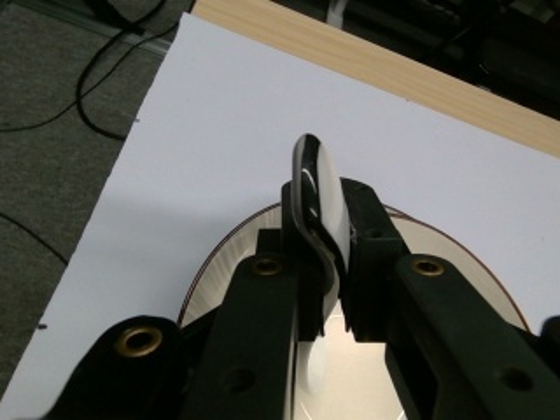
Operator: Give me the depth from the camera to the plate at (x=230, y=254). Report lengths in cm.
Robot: 17.9 centimeters
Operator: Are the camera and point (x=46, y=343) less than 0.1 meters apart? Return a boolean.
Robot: false
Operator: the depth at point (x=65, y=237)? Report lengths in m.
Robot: 0.831 meters
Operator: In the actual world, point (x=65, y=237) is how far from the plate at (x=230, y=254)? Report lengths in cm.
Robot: 78.4 centimeters
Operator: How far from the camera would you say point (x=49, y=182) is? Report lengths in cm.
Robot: 87.8 centimeters
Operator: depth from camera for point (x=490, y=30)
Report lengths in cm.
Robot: 97.8 centimeters
